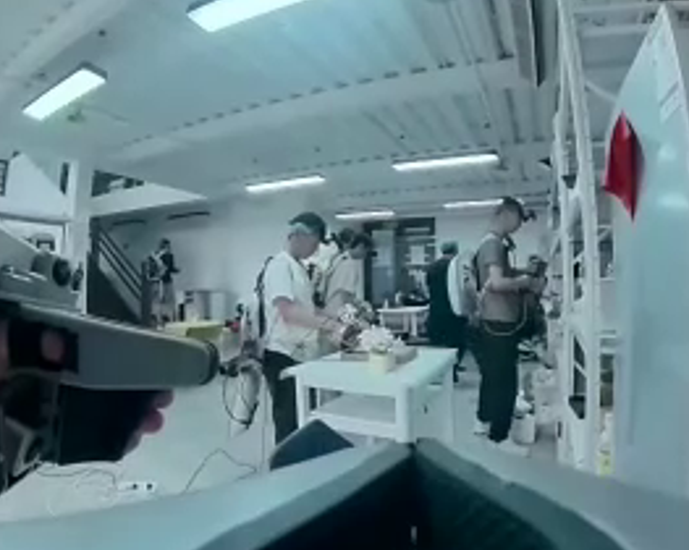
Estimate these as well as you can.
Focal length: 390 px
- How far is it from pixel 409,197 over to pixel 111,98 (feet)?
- 10.5 feet.
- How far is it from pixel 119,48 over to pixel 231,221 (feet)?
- 7.8 feet.
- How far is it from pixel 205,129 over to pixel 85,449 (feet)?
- 14.2 feet.
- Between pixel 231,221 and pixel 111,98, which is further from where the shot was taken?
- Pixel 231,221.
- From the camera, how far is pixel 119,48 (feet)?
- 8.4 feet.
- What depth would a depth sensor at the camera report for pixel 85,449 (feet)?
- 0.7 feet.
